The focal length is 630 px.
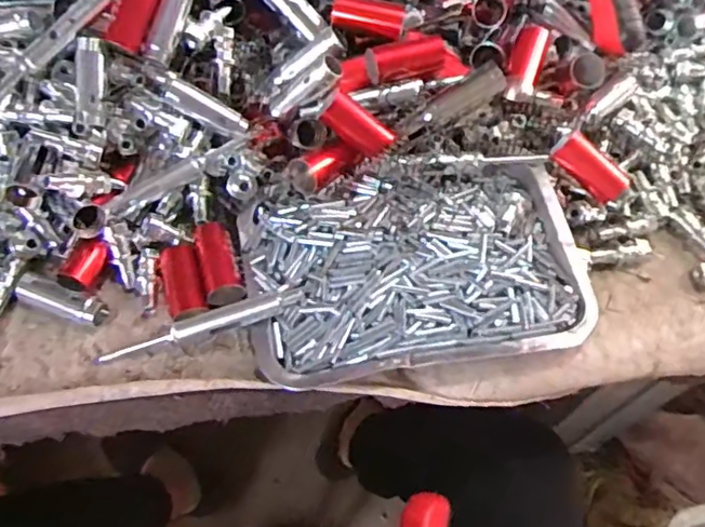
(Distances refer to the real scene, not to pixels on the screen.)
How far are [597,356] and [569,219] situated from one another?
11.5 centimetres

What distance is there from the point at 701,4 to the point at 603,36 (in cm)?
10.7

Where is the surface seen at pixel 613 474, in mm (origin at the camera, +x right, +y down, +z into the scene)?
(381, 309, 919)

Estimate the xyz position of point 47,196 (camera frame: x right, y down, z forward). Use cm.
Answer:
(-23.8, -5.3, 49.1)

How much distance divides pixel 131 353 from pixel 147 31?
26.1 cm

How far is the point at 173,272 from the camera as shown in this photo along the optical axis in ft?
1.632

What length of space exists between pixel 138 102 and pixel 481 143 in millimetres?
286

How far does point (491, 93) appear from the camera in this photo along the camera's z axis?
0.521m

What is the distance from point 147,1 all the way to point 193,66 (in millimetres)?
60

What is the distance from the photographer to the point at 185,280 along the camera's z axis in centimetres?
49.3

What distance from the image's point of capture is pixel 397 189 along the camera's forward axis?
50.3 centimetres

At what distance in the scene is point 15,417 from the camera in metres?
0.450

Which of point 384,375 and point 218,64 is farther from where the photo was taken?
point 218,64

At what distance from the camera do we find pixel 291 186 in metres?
0.508

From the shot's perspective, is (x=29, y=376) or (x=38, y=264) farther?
(x=38, y=264)

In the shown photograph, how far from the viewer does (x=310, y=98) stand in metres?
0.521

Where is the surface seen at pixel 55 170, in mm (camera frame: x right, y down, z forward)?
(-232, -73, 493)

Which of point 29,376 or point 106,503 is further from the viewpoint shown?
point 106,503

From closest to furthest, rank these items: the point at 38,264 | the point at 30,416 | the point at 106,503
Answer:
the point at 30,416 → the point at 38,264 → the point at 106,503

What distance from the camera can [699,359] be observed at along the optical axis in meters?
0.487

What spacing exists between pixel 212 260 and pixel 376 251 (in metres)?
0.131

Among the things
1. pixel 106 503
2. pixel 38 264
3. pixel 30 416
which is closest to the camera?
pixel 30 416

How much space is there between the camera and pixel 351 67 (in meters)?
0.527
